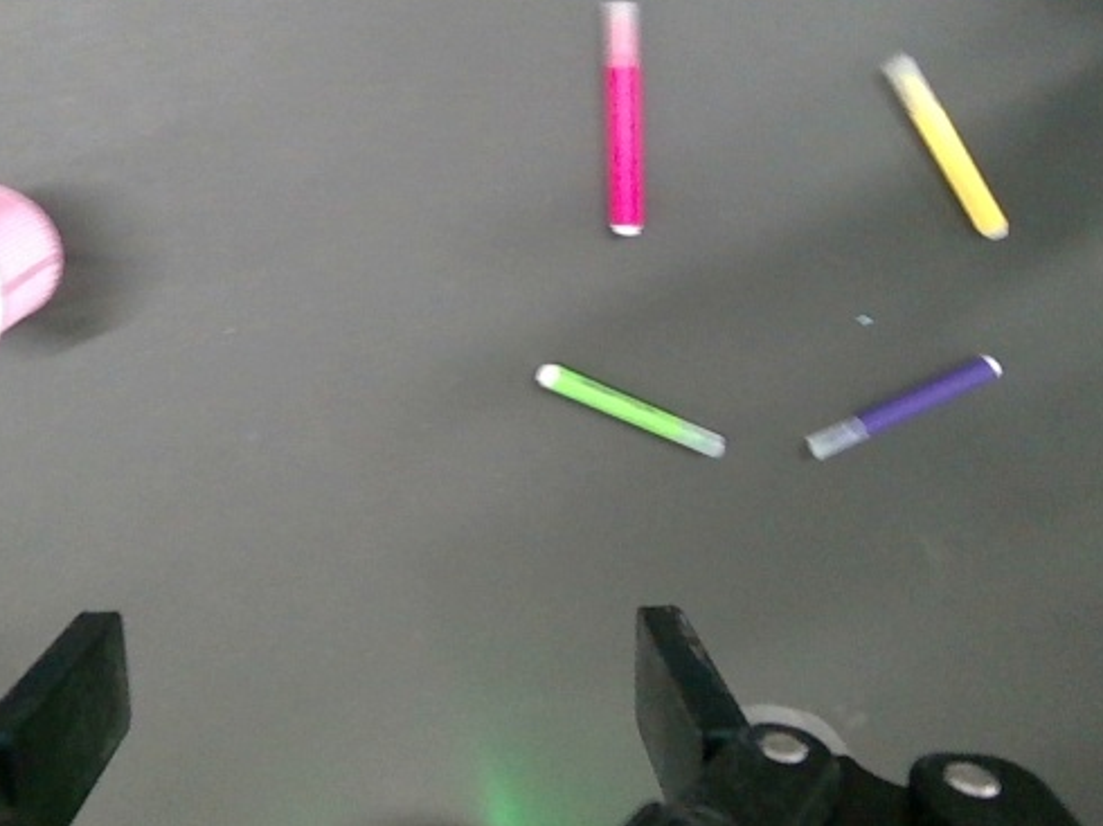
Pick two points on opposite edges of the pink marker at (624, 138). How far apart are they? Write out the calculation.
Physical size ≈ 13.2 cm
Edge pixels: (621, 3), (627, 234)
Size in the image = √((627 - 621)² + (234 - 3)²) = 231 px
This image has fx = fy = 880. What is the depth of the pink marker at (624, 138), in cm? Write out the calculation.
Distance from the camera = focal length × physical size / size in the image = 880 × 13.2 / 231 = 50.3 cm
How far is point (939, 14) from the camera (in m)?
0.512
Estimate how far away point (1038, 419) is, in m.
0.599
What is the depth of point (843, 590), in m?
0.626
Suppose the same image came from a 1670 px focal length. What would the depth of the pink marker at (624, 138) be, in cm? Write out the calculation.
Distance from the camera = focal length × physical size / size in the image = 1670 × 13.2 / 231 = 95.4 cm
